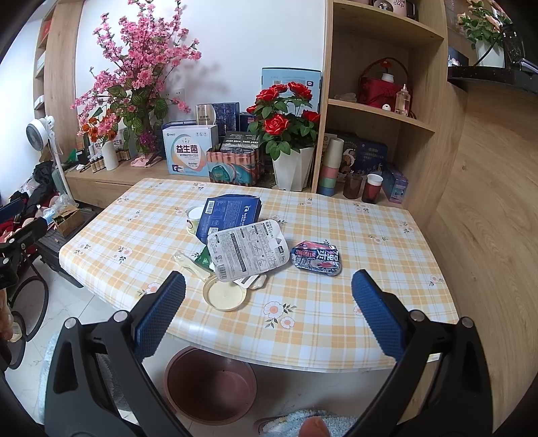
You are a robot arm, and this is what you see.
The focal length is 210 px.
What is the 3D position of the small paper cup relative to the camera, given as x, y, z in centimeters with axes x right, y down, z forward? [-19.9, 0.9, 53.3]
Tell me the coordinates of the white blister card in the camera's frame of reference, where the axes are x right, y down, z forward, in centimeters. [-4.5, 8.0, 43.1]
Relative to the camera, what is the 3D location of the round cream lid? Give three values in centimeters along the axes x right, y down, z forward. [-9.3, 16.7, 40.4]
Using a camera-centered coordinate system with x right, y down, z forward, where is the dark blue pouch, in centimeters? [-9.9, 0.0, 50.4]
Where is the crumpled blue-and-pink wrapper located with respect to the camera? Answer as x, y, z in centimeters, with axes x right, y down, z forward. [11.1, 10.1, 47.3]
